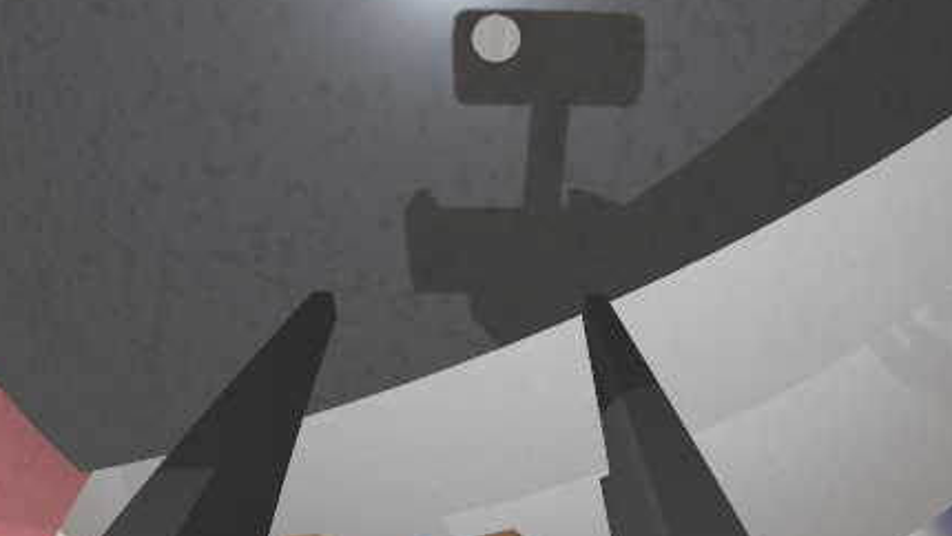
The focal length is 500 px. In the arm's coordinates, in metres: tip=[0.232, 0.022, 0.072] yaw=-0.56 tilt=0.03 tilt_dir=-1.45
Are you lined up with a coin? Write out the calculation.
Coin: at (497, 38)
Spot straight below the gripper: (472, 140)
Error right in the picture ~ 0.012 m
Error up in the picture ~ 0.050 m
Picture right, in the arm's axes = (cos(yaw), sin(yaw)) = (cos(-0.56), sin(-0.56)) = (0.847, -0.531)
Picture up, in the arm's axes = (-sin(yaw), cos(yaw)) = (0.531, 0.847)
Move = error right * picture right + error up * picture up = 0.012 * (0.847, -0.531) + 0.050 * (0.531, 0.847) = (0.037, 0.036) m
New position = tip + move = (0.232, 0.022) + (0.037, 0.036) = (0.269, 0.058) m
Length of the move = sqrt(0.037**2 + 0.036**2) = 0.052 m
Lined up (within 0.02 m)? 0.052 >= 0.02, so no
